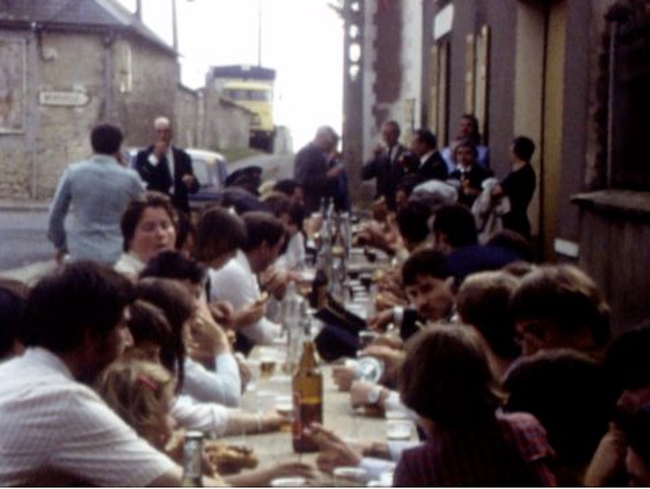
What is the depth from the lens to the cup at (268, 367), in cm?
724.2
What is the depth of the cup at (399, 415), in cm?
596.5
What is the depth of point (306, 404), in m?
5.453
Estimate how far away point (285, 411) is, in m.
5.730
